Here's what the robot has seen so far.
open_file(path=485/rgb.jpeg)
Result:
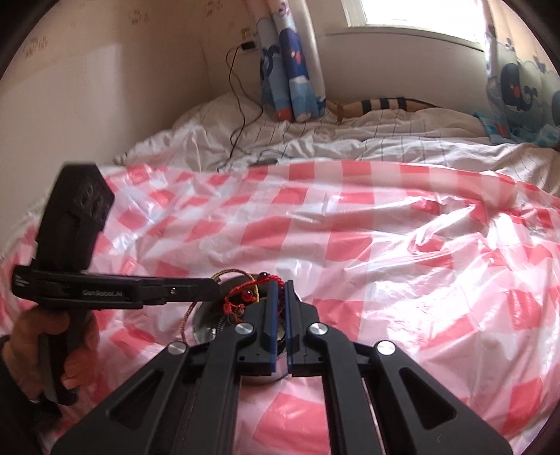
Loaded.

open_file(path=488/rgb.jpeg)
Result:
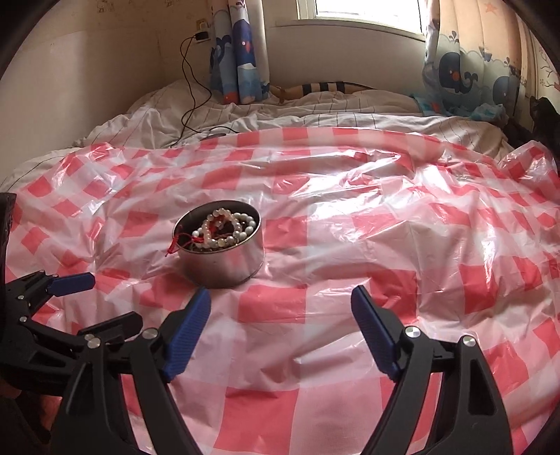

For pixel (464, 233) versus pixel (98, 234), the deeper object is pixel (98, 234).
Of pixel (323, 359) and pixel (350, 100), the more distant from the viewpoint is pixel (350, 100).
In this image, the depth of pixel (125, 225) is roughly 10.8in.
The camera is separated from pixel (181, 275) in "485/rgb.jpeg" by 10.7in.
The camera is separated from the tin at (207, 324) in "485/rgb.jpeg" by 6.8in.
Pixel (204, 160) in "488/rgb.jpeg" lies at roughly 17.0in from the camera.
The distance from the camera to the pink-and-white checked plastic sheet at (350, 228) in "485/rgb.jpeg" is 11.2in.
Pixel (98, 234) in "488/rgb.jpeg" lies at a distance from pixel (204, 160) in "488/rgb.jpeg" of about 10.7in.
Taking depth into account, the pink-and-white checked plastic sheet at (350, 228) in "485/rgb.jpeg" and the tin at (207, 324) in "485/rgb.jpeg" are 8.5in apart.
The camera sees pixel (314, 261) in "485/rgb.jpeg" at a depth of 10.1in.
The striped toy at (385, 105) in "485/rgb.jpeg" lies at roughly 25.6in from the camera.
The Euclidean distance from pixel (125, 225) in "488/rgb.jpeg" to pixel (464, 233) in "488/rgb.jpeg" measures 18.8in.
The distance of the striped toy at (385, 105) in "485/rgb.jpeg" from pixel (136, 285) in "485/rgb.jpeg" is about 35.6in.
